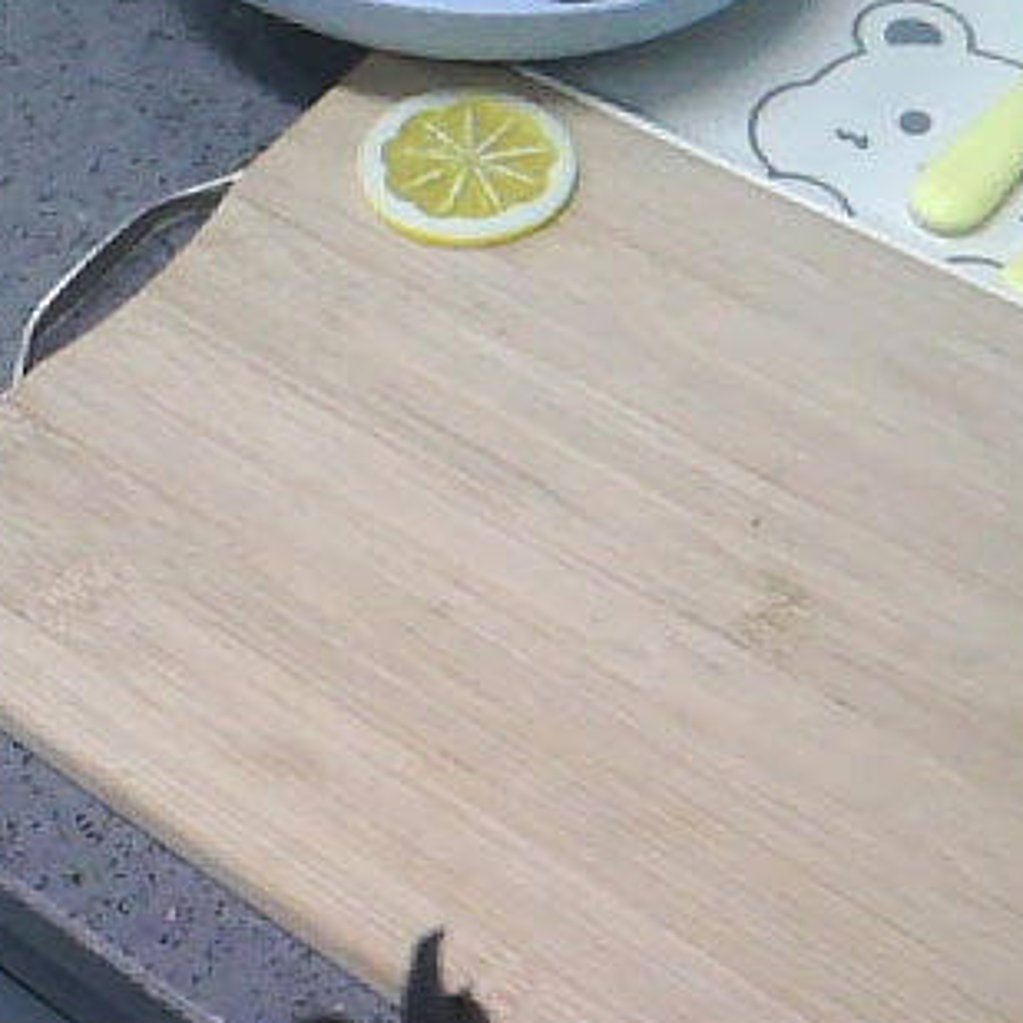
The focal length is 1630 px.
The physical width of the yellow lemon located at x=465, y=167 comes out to 5.7 centimetres.
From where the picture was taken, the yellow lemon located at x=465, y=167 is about 43.7 centimetres away.
